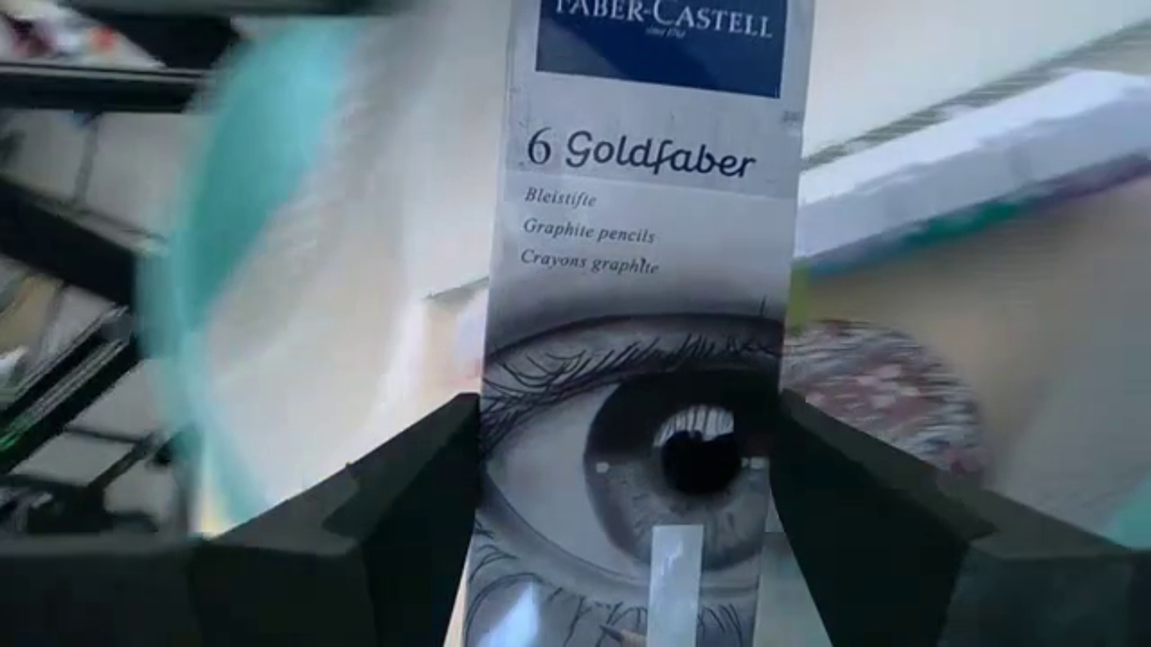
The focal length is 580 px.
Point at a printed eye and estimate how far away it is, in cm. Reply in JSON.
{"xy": [630, 401], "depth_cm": 9.6}
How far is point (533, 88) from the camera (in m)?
0.094
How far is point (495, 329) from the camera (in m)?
0.095
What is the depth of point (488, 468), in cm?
9.6
